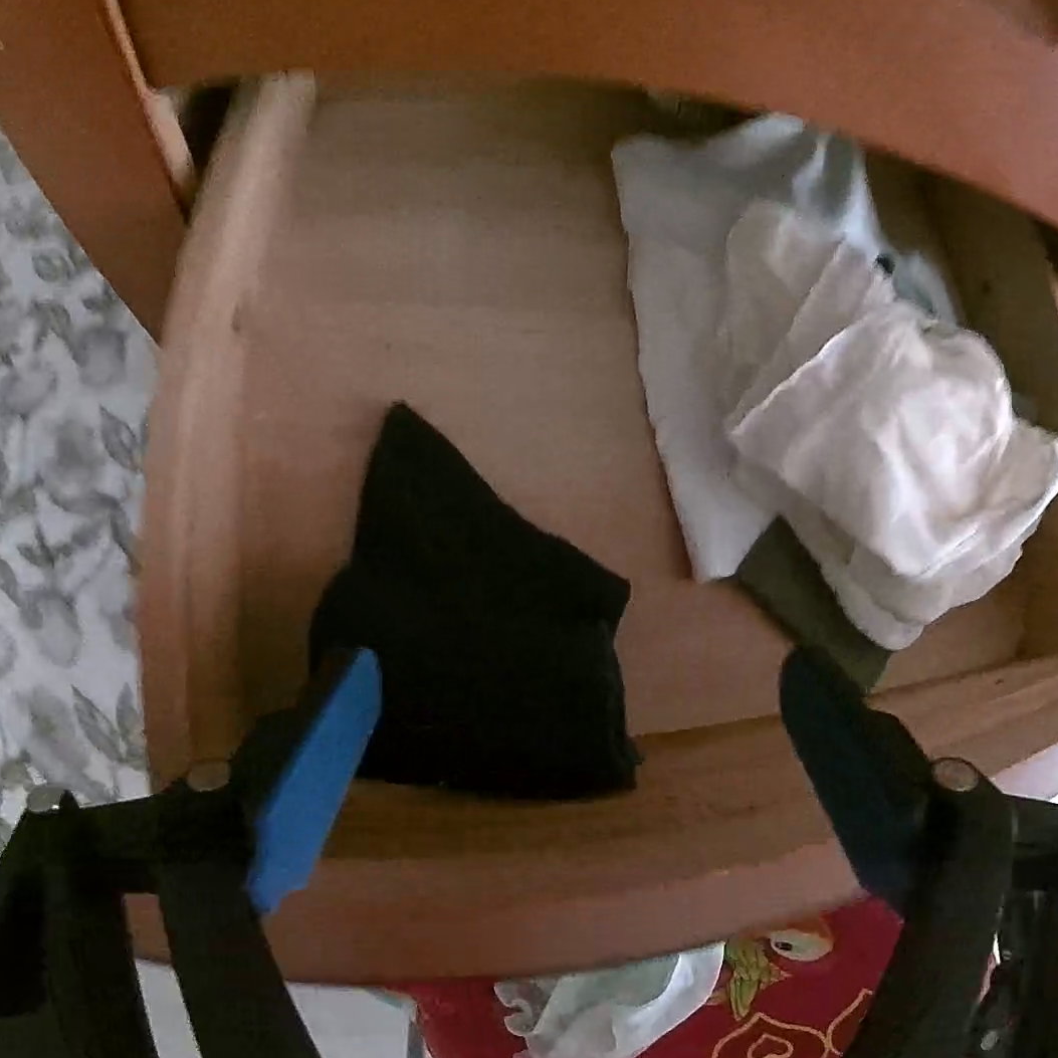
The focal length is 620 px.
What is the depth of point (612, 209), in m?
0.24
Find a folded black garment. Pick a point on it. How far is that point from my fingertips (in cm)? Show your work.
Where the fingertips would meet: at (574, 648), depth ≈ 13.1 cm
Folded black garment: at (476, 601), depth ≈ 17.9 cm
Forward = object depth − fingertip depth = 17.9 − 13.1 = 4.8 cm
Right of the fingertips ≈ -2.9 cm
Down from the fingertips ≈ -0.1 cm
Distance = √(forward² + right² + down²) = √(4.8² + (-2.9)² + (-0.1)²) = 5.6 cm
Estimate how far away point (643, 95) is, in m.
0.25
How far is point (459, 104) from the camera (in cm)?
23.6
